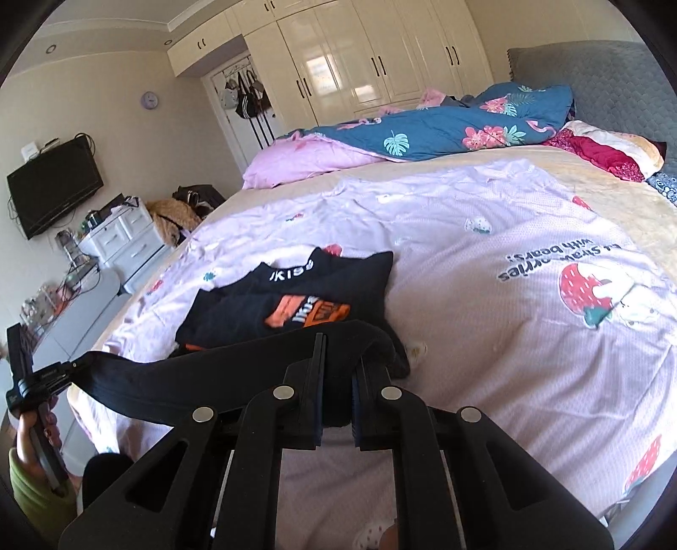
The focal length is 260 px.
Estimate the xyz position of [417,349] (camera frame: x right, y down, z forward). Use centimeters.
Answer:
(8.7, 7.8, 26.4)

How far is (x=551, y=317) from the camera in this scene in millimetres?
227

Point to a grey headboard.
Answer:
(593, 76)

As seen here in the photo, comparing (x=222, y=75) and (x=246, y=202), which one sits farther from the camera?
(x=222, y=75)

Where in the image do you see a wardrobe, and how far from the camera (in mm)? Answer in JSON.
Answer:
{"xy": [360, 55], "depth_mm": 1869}

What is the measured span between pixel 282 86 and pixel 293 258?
2.578 meters

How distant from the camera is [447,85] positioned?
194.4 centimetres

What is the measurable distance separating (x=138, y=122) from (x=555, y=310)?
3.025 m

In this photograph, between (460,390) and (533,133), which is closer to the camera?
(460,390)

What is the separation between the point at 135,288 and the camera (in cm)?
131.4

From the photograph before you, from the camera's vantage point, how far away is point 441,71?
1.853 meters

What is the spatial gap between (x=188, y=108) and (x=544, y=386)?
11.998ft

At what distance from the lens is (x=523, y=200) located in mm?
435

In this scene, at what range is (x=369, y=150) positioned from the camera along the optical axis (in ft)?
3.414

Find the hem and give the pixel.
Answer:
(212, 381)

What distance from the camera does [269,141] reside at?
3117 mm

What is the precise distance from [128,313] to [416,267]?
78.5 centimetres

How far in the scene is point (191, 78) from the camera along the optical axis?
2.275 metres

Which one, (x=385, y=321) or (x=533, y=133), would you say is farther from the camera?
(x=533, y=133)

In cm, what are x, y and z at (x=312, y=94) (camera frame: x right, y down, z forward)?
(-25.4, -189.6, 219.3)
